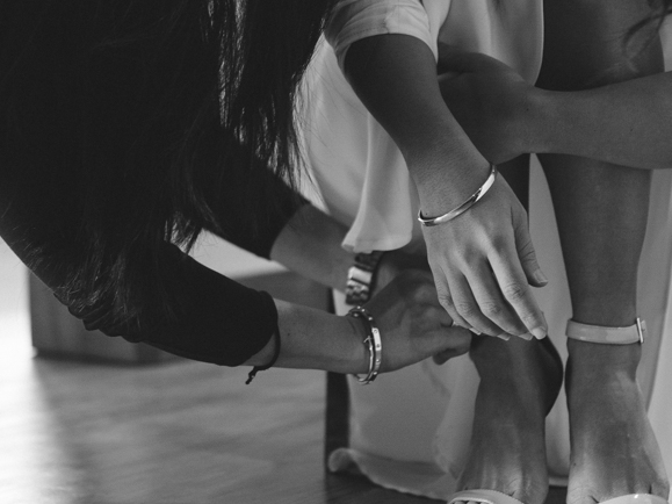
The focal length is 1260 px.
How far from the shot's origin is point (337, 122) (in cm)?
111

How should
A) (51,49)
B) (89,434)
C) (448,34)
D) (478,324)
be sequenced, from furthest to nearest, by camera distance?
1. (89,434)
2. (448,34)
3. (478,324)
4. (51,49)

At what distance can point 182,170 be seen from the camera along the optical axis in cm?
79

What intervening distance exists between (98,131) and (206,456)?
52 cm

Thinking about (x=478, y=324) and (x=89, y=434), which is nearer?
(x=478, y=324)

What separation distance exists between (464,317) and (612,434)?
6.7 inches

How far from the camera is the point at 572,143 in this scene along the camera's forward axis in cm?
94

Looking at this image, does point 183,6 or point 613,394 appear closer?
point 183,6

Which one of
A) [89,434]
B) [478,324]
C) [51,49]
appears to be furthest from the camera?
[89,434]

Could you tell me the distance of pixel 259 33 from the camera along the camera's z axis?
79cm

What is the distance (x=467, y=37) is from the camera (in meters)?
1.04

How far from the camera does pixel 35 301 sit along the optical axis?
1.76 m

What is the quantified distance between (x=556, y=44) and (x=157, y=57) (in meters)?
0.38

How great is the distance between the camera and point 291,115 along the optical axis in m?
0.84

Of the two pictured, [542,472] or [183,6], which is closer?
[183,6]

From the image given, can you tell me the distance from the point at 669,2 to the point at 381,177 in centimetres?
27

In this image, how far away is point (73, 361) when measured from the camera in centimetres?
171

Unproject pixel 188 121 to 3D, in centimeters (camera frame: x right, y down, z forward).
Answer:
(-9, -8, 78)

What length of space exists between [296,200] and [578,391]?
0.30 m

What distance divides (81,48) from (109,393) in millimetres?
825

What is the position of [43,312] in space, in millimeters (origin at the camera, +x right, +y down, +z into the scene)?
(-405, 84, 1739)

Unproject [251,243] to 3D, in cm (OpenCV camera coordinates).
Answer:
(-8, -1, 113)

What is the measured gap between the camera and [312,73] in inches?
43.1
